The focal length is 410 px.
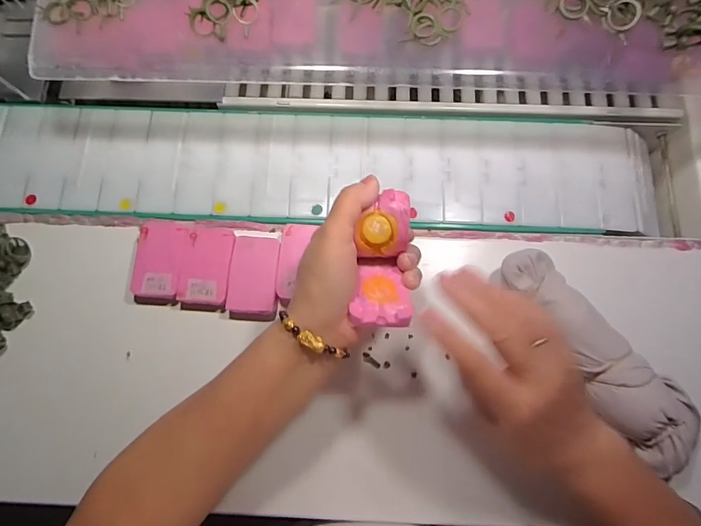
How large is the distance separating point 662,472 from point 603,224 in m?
0.217

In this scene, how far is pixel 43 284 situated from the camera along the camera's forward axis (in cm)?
40.5

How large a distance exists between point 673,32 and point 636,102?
11.9 cm

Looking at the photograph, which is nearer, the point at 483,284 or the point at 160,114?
the point at 483,284

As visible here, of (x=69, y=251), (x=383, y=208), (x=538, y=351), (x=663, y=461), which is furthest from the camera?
(x=69, y=251)

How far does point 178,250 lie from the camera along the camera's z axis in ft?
1.267

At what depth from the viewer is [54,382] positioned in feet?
1.333

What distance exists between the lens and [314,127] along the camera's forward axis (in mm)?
427

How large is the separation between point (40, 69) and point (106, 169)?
0.322 ft

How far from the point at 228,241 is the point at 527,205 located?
293mm

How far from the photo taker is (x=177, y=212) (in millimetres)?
405

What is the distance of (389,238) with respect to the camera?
0.976 ft

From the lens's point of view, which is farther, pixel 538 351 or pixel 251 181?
pixel 251 181

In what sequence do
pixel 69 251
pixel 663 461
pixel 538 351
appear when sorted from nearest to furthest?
pixel 538 351
pixel 663 461
pixel 69 251

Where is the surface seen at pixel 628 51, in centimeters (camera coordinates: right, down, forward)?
(28.0, -21.3, 41.4)

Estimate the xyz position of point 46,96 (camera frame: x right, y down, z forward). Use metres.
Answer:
(-0.328, -0.179, 0.443)

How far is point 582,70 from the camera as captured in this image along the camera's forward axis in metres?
0.430

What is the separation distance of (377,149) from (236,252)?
0.175 meters

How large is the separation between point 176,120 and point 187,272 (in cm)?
16.7

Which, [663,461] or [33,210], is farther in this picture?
[33,210]

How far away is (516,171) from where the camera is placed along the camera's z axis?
41.4 centimetres

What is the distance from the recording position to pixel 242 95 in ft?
1.472

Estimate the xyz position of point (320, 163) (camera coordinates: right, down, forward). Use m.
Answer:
(-0.030, -0.101, 0.417)
